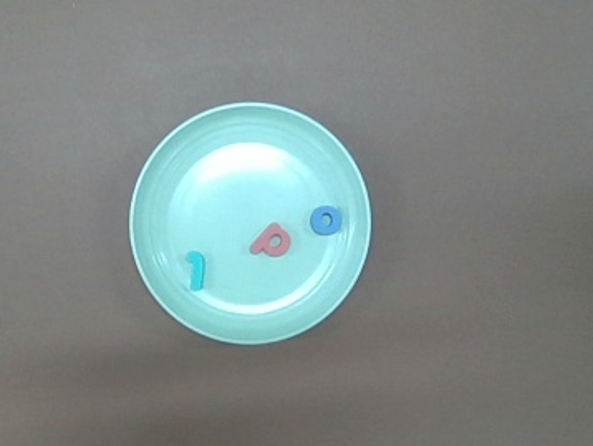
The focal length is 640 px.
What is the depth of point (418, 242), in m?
0.554
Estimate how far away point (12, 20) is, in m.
0.528
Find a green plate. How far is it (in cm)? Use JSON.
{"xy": [250, 208], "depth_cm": 54.3}
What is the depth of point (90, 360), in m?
0.566
